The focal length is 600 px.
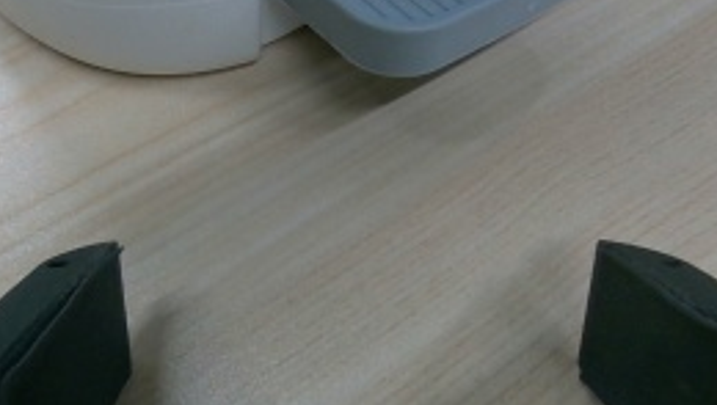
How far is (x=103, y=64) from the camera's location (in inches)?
5.21

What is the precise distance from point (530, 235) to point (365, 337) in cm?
4.1

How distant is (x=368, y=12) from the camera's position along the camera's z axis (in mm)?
107

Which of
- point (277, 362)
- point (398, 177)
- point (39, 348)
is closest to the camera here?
point (39, 348)

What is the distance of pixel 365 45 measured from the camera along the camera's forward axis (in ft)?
0.355

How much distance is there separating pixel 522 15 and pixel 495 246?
0.044 meters

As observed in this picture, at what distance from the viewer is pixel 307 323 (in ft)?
0.357

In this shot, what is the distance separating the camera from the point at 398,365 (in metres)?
0.106

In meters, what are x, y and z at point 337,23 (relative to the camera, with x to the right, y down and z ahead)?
(-0.004, -0.032, 0.110)

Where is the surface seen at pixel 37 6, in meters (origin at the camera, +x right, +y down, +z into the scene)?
(-0.067, -0.041, 0.122)

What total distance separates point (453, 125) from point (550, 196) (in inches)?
1.03

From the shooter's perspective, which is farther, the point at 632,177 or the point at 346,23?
the point at 632,177

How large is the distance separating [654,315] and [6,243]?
4.40 inches

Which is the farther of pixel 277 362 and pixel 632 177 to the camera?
pixel 632 177

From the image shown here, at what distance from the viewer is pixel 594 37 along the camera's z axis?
0.511 ft

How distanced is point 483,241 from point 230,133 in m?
0.058

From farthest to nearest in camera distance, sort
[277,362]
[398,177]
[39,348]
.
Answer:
[398,177] > [277,362] > [39,348]

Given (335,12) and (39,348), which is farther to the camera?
(335,12)

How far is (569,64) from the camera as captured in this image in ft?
0.492

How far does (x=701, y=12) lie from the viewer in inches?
6.46

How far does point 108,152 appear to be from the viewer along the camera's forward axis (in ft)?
0.411

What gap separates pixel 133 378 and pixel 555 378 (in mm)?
75

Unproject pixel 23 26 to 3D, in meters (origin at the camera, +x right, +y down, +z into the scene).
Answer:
(-0.077, -0.040, 0.132)
